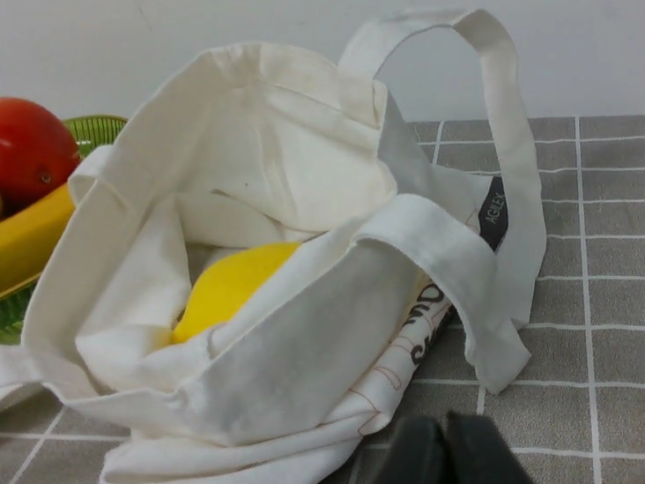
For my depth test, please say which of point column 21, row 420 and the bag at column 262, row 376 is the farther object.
point column 21, row 420
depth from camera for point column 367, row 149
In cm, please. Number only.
42.5
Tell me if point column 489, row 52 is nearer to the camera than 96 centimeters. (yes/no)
Yes.
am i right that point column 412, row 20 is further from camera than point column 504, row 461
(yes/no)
Yes.
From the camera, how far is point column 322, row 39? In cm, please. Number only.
56.8
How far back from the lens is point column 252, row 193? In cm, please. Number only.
46.9
